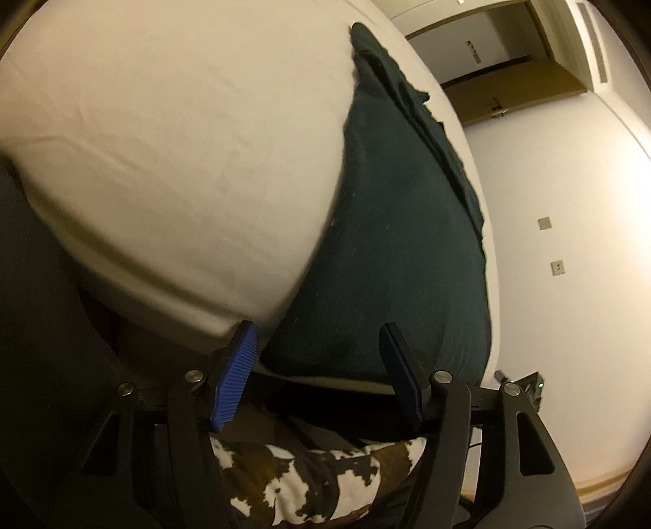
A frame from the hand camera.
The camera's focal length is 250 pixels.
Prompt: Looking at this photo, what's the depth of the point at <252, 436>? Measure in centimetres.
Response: 65.2

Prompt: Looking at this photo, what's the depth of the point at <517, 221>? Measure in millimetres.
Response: 1377

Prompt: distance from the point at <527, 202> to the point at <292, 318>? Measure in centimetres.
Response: 204.7

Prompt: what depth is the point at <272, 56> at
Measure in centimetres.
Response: 13.2

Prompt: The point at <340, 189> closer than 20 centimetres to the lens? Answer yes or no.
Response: yes

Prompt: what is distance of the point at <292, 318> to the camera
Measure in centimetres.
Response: 12.1

